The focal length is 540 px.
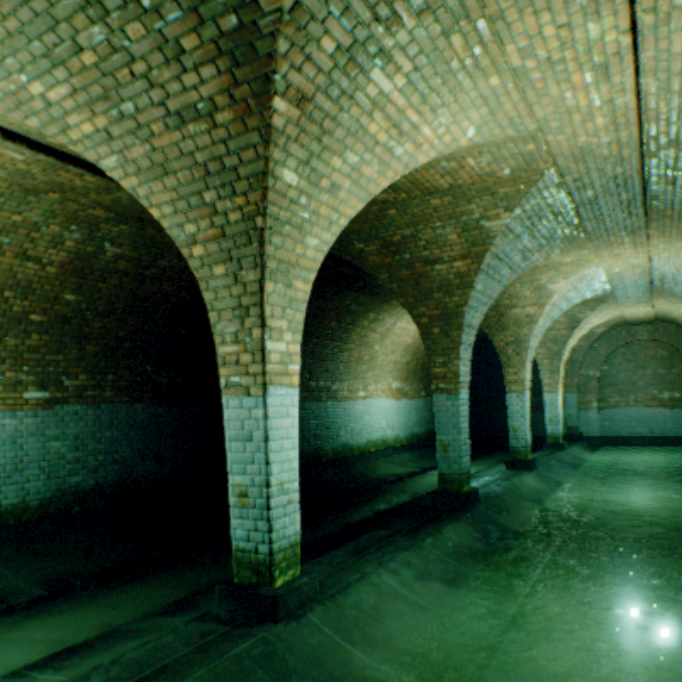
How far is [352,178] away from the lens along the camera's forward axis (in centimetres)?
481

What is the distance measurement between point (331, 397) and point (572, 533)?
25.3ft

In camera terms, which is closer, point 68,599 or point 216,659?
point 216,659

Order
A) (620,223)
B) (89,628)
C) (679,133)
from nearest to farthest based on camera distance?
(89,628)
(679,133)
(620,223)

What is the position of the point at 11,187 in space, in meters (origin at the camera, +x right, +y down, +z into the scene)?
(-3.72, -1.69, 6.31)

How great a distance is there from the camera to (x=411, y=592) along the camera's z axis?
518cm

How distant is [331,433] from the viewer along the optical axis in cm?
1472

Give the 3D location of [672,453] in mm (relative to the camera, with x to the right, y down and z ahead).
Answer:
(11763, 4083, 19025)

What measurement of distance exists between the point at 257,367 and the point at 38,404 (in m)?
5.05

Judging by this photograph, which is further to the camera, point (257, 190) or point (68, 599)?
point (68, 599)

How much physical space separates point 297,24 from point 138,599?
594 cm

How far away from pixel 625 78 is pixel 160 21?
11.8 feet

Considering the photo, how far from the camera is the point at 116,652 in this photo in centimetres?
427

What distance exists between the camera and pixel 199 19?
138 inches

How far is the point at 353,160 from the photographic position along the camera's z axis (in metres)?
4.68

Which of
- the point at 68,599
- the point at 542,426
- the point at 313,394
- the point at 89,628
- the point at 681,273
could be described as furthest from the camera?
the point at 542,426

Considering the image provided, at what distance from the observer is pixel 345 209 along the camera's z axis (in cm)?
497

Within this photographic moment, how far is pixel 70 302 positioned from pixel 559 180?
689 centimetres

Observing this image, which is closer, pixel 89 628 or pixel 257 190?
pixel 257 190

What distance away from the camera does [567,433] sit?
2118 centimetres

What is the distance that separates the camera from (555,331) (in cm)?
1689

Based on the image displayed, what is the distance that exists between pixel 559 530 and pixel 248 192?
696 cm

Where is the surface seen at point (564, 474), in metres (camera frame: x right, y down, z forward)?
(5.57, 3.38, 13.31)
